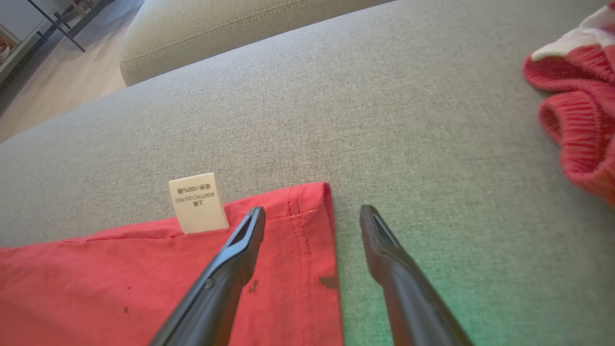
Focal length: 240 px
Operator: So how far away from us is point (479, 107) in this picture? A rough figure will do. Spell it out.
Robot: fourteen centimetres
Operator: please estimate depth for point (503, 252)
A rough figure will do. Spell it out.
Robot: ten centimetres
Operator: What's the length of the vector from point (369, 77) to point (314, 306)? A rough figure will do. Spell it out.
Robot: sixteen centimetres
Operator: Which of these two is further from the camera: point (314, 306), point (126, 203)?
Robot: point (126, 203)
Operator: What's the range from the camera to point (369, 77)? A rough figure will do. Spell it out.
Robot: seventeen centimetres
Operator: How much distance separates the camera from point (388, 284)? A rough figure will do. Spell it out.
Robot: eight centimetres
